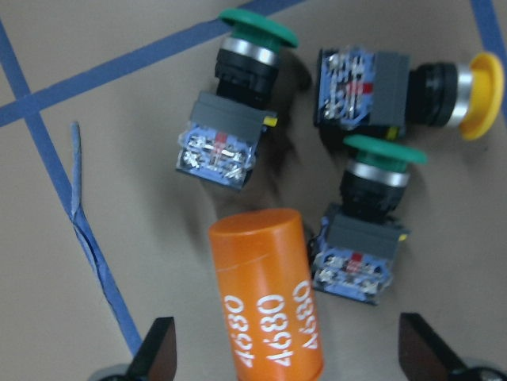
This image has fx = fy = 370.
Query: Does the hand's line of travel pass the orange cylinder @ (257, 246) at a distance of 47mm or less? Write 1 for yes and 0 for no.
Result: 1
